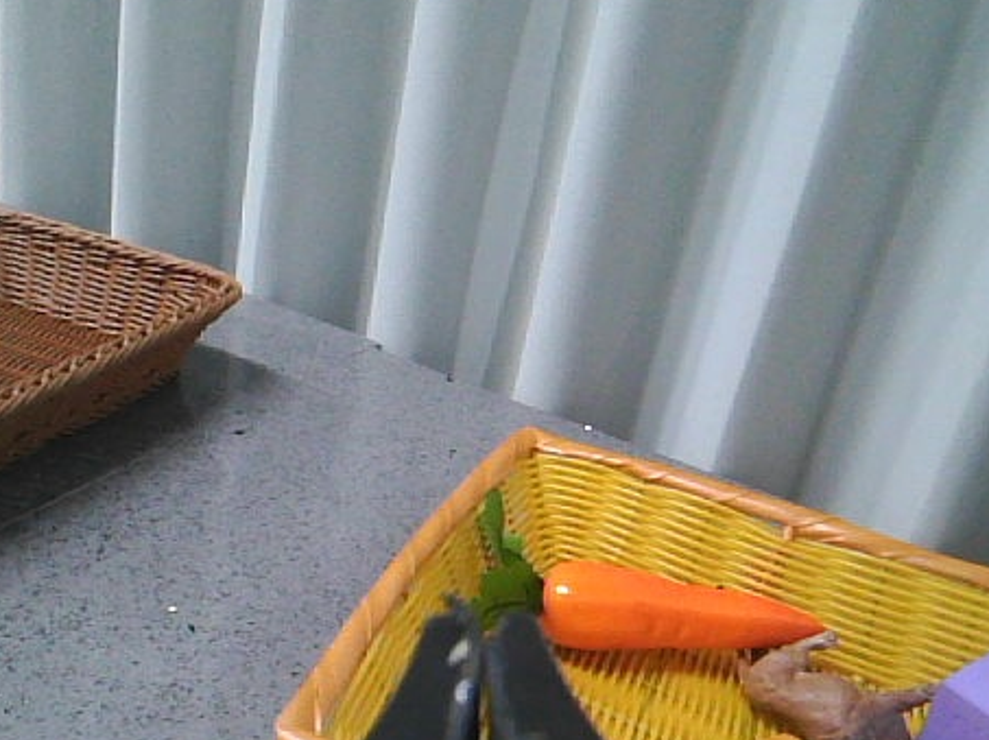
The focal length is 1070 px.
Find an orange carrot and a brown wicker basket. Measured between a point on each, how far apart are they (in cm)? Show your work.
Orange carrot: at (597, 605), depth ~ 49.5 cm
Brown wicker basket: at (84, 317), depth ~ 73.4 cm
Difference across the image ~ 35.9 cm
Depth difference = 73.4 - 49.5 = 23.9 cm
Distance = sqrt(difference across the image**2 + depth difference**2) = sqrt(35.9**2 + 23.9**2) = 43.1 cm
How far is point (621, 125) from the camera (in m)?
0.704
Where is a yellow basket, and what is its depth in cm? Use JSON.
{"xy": [913, 612], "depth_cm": 53.0}
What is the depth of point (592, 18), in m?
0.693
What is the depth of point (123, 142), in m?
0.886
